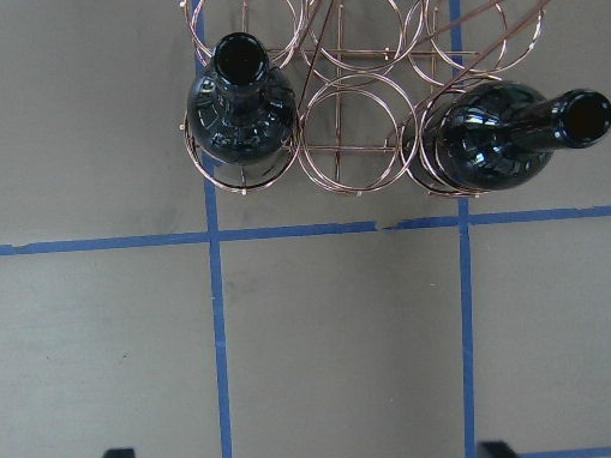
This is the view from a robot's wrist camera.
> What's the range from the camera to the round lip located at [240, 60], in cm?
Roughly 26.4cm.
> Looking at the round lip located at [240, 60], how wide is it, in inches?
Around 1.0in, I'd say.
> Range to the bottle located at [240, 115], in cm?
It's 32.7cm away.
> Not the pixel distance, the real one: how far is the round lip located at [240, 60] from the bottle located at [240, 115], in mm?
My estimate is 64mm.
